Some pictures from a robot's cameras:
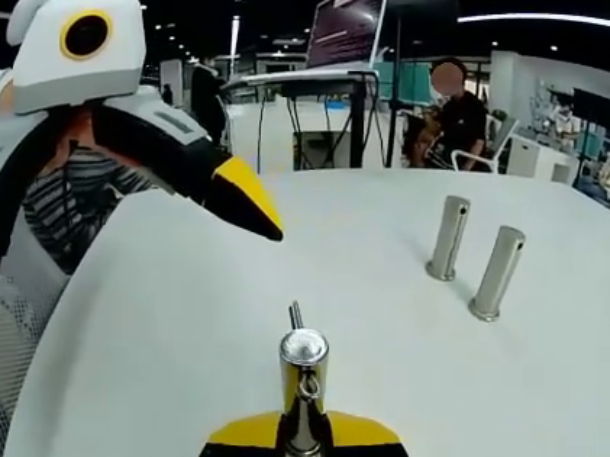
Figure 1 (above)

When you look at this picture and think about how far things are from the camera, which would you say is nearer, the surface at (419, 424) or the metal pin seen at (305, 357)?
The metal pin seen at (305, 357)
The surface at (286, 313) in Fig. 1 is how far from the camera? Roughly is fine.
0.19 meters
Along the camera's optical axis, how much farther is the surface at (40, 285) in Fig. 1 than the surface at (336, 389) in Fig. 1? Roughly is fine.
0.05 meters
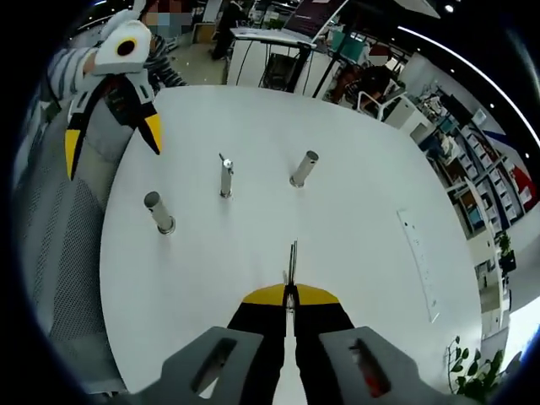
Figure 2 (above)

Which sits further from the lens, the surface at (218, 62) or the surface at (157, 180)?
The surface at (218, 62)
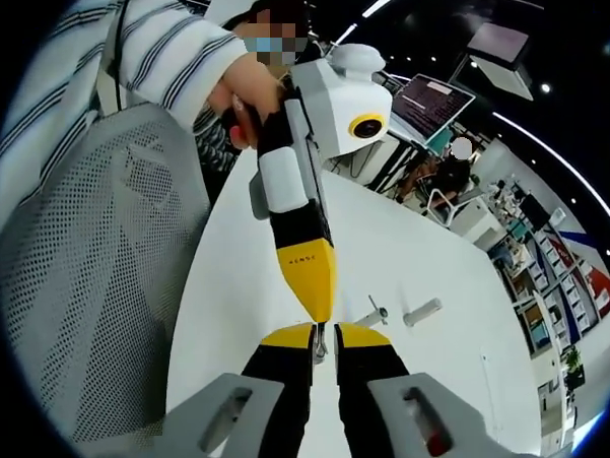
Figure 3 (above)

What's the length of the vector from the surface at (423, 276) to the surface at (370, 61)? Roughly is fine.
0.42 meters
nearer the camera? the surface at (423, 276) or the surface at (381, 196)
The surface at (423, 276)
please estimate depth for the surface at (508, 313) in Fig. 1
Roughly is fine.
0.19 meters
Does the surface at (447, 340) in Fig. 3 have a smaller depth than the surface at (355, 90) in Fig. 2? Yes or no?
Yes
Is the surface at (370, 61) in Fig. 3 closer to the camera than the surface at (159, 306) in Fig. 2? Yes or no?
Yes
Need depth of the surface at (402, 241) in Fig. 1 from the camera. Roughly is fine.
0.28 meters
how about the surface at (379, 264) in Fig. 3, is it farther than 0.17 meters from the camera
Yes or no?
Yes
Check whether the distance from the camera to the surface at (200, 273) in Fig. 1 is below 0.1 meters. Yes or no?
No
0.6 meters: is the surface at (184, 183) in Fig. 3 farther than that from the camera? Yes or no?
No
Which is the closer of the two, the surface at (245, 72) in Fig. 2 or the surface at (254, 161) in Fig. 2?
The surface at (254, 161) in Fig. 2
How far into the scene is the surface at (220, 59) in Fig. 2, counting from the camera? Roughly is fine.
2.42 meters
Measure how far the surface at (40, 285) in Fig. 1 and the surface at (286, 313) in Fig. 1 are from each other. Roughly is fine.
0.22 meters
